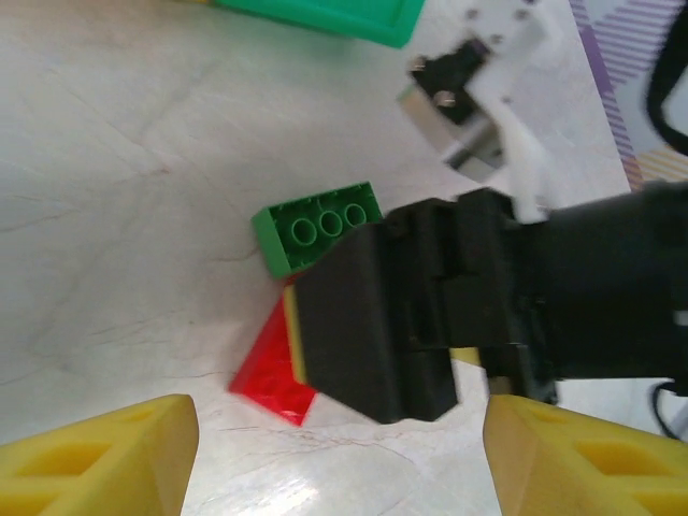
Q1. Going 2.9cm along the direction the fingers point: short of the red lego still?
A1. Yes.

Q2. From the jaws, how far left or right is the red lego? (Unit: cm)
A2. Maybe 3.2cm left.

